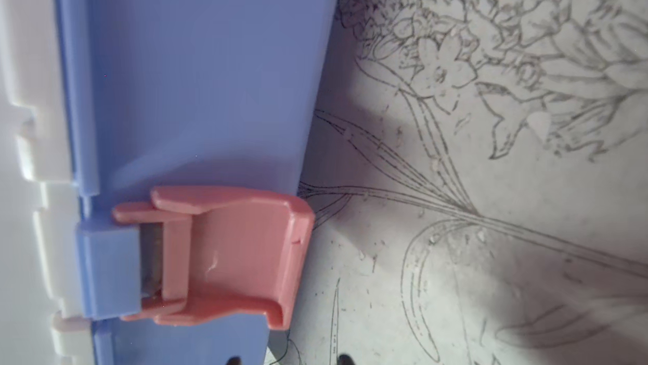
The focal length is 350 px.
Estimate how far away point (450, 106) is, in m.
0.106
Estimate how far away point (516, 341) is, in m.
0.096
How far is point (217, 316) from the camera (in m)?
0.117
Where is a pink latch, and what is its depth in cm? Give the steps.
Location: (234, 239)
Edge pixels: (208, 320), (214, 186)
Size in the image = sqrt((214 - 208)^2 + (320 - 186)^2) = 134 px
Real size ≈ 4.3 cm
Distance = focal length * real size / size in the image = 350 * 4.3 / 134 = 11.2 cm
